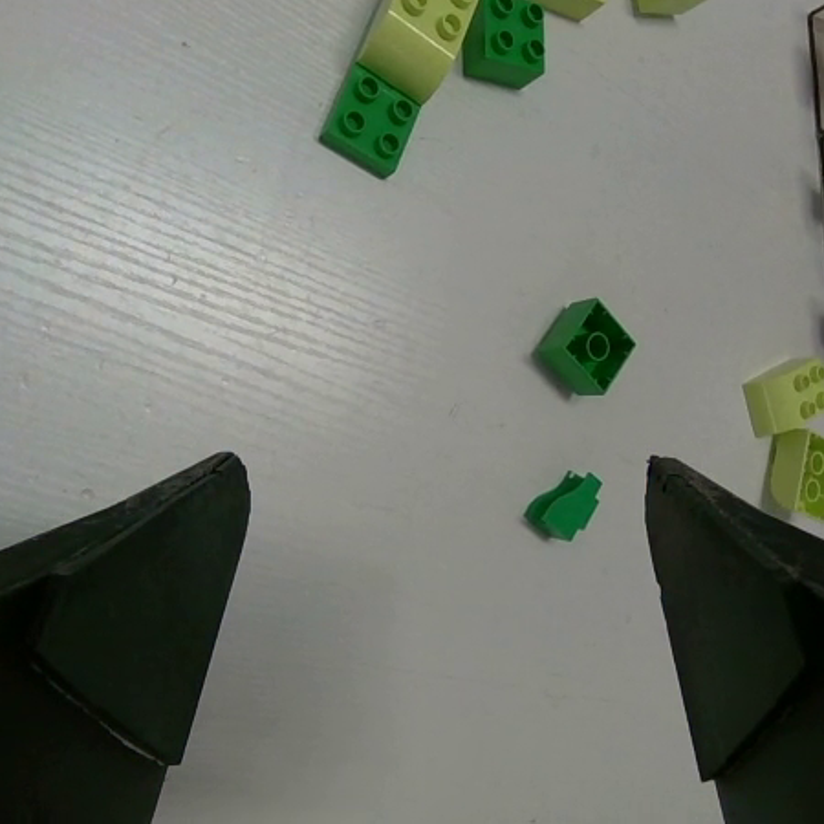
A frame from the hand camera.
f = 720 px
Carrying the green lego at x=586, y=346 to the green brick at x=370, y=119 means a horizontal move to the left in the frame.
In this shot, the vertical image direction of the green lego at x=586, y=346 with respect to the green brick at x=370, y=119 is down.
